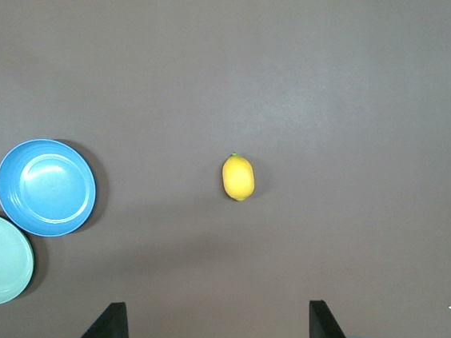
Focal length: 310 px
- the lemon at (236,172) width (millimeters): 61
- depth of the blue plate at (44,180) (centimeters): 64
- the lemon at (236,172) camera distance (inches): 23
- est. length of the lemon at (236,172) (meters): 0.09
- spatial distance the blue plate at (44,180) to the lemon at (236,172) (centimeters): 40
